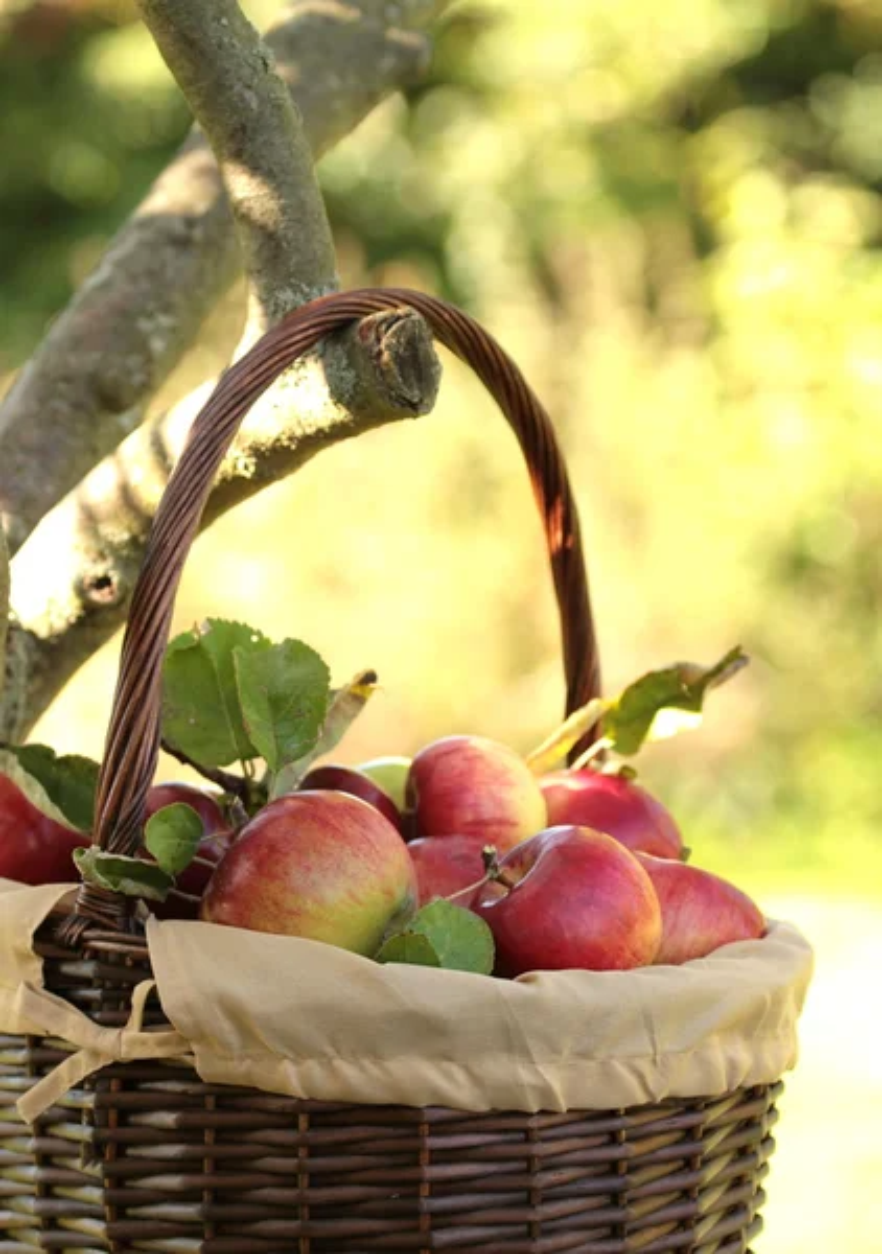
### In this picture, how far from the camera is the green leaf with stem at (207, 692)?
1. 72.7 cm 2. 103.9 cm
2.

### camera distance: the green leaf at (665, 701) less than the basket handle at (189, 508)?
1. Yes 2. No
2.

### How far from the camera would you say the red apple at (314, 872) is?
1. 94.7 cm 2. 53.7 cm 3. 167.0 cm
1.

